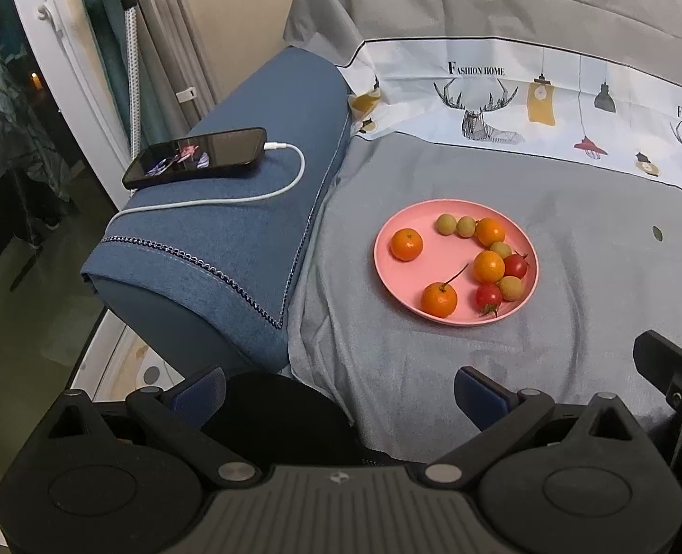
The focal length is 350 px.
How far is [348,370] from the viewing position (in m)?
0.34

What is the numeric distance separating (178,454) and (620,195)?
678mm

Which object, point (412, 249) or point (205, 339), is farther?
point (412, 249)

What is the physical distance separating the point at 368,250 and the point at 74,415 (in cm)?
38.6

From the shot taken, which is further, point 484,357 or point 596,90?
point 596,90

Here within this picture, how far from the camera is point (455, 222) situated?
17.47 inches

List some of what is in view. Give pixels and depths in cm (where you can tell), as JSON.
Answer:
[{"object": "grey sofa cover", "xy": [588, 261], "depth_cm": 38.8}, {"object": "pink plate", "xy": [384, 270], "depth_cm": 41.1}, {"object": "phone", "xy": [194, 156], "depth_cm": 34.0}, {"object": "white cable", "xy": [256, 198]}]

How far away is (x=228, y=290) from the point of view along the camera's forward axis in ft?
0.93

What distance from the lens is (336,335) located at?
0.35 meters

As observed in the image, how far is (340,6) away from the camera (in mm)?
567

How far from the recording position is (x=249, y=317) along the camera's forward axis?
29.8cm

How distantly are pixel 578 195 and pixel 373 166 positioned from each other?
13.69 inches

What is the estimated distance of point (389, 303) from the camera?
388 mm

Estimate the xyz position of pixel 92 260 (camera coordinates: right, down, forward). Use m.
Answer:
(-0.234, -0.017, 0.273)

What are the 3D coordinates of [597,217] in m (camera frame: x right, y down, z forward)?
(0.400, -0.096, 0.438)

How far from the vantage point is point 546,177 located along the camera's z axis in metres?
0.51

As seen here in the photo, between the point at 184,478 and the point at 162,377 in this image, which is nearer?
the point at 184,478

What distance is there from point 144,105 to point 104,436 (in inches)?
34.97
